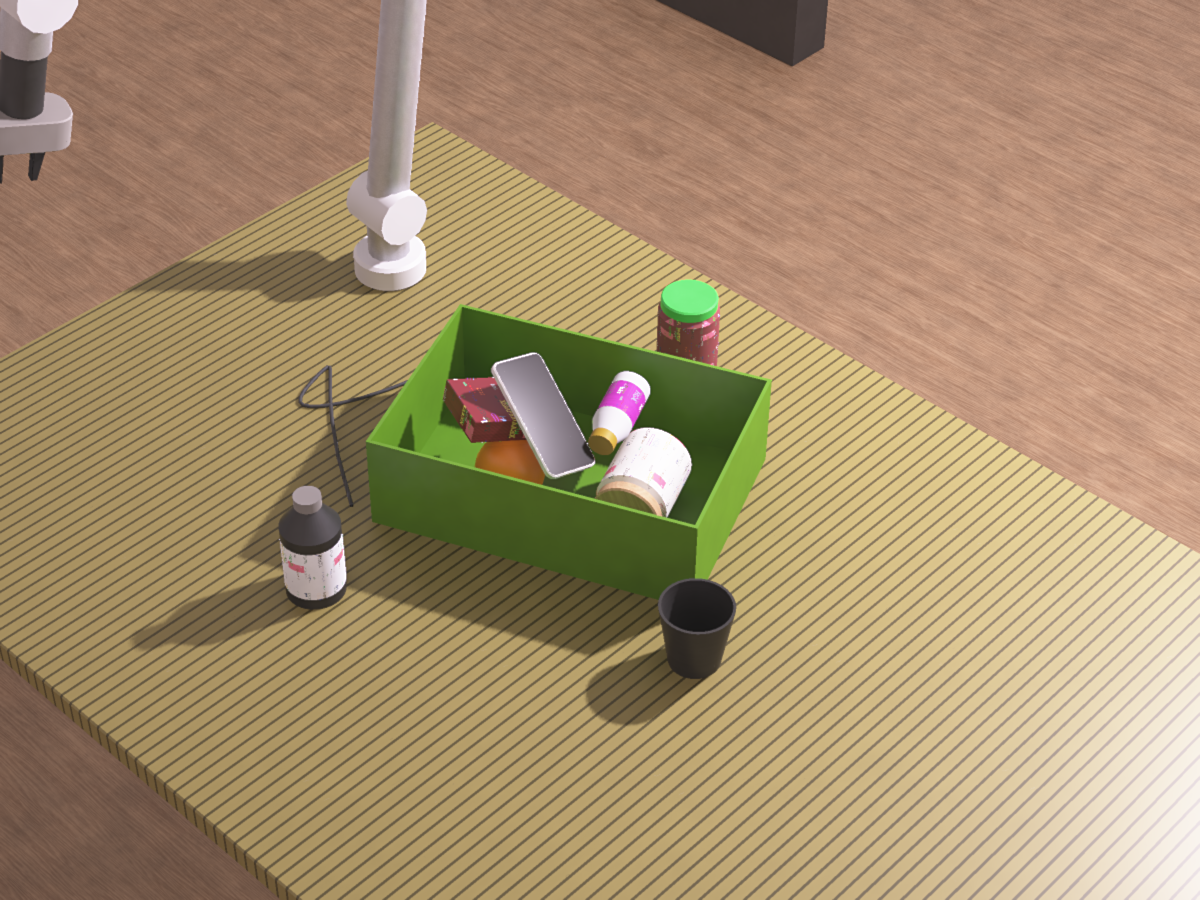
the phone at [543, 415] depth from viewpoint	2.51 m
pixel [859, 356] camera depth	4.15 m
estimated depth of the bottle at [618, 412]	2.52 m
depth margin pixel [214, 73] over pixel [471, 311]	2.21 m
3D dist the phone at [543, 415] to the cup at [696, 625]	0.30 m
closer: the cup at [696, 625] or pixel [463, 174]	the cup at [696, 625]
